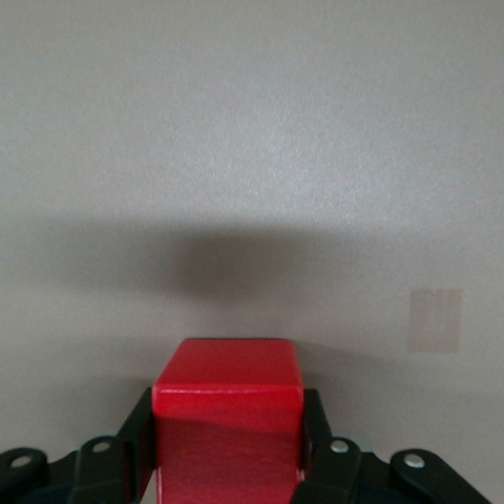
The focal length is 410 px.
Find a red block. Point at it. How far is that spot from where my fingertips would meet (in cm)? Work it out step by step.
Where the fingertips would meet: pixel (230, 410), depth ≈ 16.4 cm
Red block: pixel (226, 394), depth ≈ 13.7 cm
Forward = object depth - fingertip depth = 13.7 - 16.4 = -2.7 cm
Right of the fingertips ≈ 0.0 cm
Down from the fingertips ≈ -1.6 cm
Distance = √(forward² + right² + down²) = √((-2.7)² + 0.0² + (-1.6)²) = 3.1 cm
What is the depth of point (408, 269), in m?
0.18
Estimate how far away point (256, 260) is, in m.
0.18
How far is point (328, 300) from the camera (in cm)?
18.0
